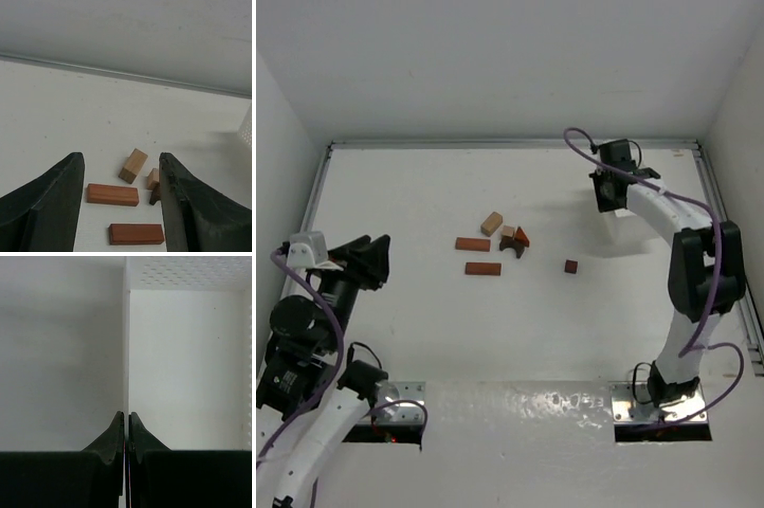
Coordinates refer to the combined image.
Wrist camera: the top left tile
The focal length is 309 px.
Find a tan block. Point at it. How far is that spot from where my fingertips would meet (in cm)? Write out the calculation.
Where the fingertips would meet: at (119, 158), depth ≈ 14.9 cm
Tan block: at (133, 165), depth ≈ 55.7 cm
Ahead = object depth − fingertip depth = 55.7 − 14.9 = 40.8 cm
Right of the fingertips ≈ 0.8 cm
Down from the fingertips ≈ 5.7 cm
Total distance = √(ahead² + right² + down²) = √(40.8² + 0.8² + 5.7²) = 41.2 cm
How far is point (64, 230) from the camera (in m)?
0.107
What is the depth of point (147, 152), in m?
0.633
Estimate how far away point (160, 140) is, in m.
0.668
